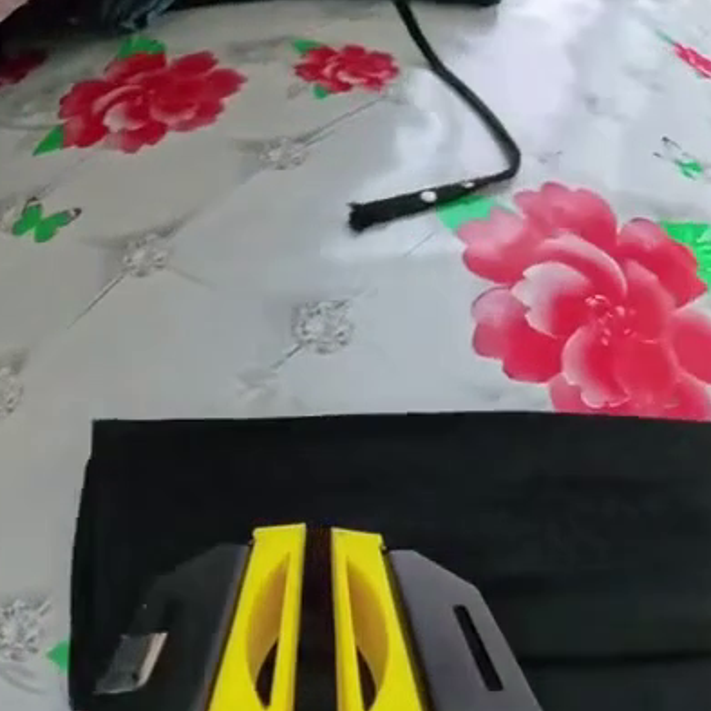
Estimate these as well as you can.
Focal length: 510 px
Compared with point (574, 404), is point (530, 201) farther from the camera?
A. No B. Yes
B
Tell me how far into the scene point (288, 465) sits, measured from the camera.
A. 0.128 metres B. 0.245 metres
B
Find the depth of point (655, 621).
A. 0.844 metres B. 0.221 metres C. 0.113 metres D. 0.432 metres
B
